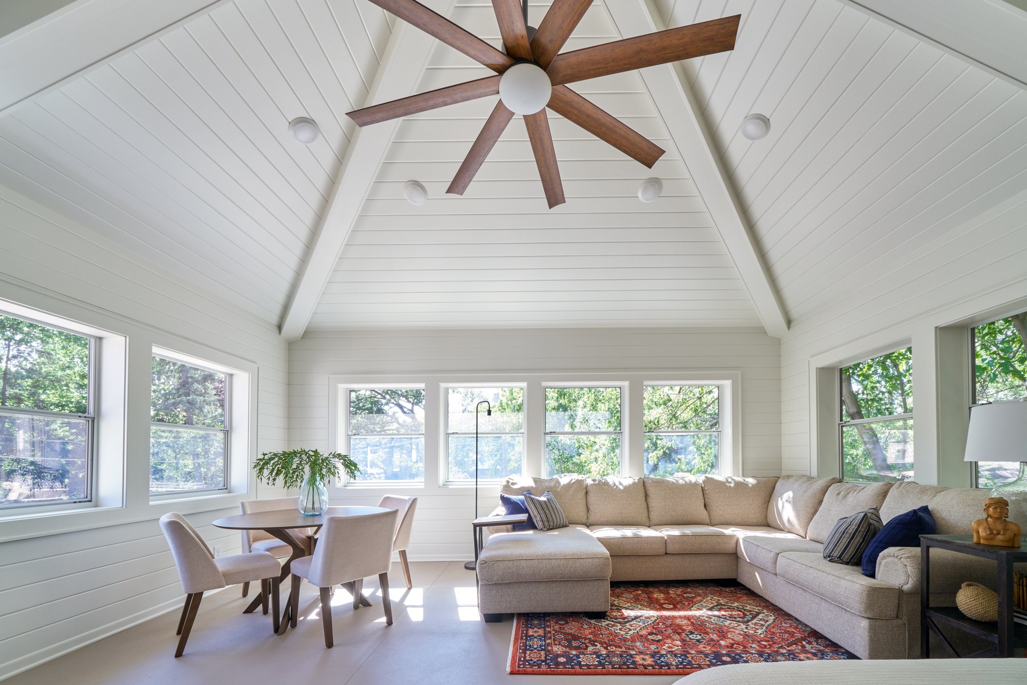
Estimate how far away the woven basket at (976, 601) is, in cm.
314.1
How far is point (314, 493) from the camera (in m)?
4.648
